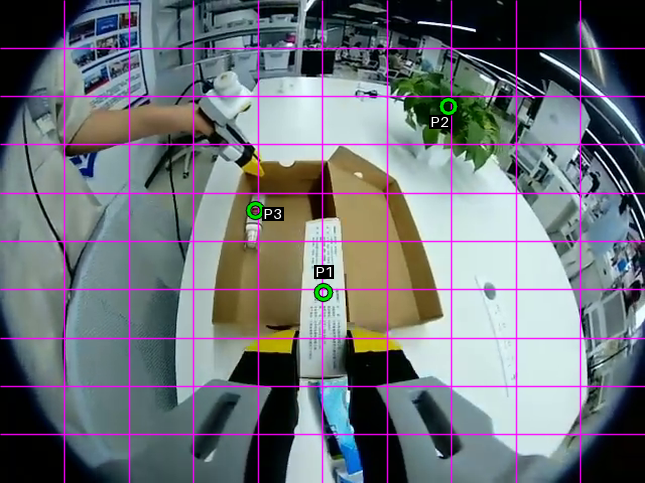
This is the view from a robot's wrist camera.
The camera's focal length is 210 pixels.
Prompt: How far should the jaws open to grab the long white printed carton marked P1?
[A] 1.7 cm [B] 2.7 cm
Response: B

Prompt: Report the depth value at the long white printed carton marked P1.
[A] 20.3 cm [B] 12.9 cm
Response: B

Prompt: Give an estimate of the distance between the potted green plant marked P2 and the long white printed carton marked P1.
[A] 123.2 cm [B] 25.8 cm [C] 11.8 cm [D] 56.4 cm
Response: D

